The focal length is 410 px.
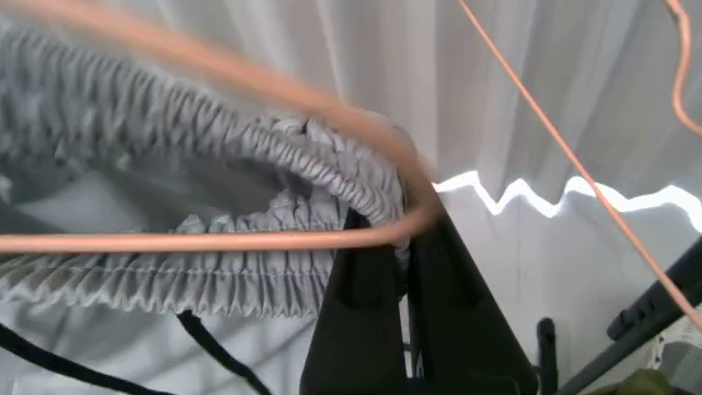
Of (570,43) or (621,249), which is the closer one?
(570,43)

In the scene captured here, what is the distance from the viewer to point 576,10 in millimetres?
815

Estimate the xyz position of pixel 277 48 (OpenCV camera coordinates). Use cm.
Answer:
(-19.4, -39.2, 108.7)

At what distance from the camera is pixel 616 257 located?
44.70 inches

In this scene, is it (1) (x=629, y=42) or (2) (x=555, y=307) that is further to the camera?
(2) (x=555, y=307)

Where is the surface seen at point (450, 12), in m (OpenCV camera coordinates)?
(0.215, -0.402, 0.887)

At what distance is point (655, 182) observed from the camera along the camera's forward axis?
3.725 ft

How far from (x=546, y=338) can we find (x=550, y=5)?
0.769m

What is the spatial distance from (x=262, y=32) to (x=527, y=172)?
823mm

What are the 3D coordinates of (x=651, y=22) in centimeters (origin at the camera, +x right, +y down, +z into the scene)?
(59.8, -34.8, 80.2)

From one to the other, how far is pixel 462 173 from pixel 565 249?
0.363 m

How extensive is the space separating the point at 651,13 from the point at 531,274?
681 millimetres

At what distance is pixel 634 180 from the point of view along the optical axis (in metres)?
1.144

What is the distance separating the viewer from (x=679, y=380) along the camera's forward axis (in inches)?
31.51

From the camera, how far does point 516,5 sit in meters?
0.833

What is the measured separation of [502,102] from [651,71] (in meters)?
0.315

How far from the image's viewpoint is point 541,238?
3.940 ft

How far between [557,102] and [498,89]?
0.146 m

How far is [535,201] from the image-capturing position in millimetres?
1246

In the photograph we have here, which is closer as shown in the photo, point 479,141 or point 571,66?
point 571,66

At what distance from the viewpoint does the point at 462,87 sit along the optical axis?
102.8 centimetres
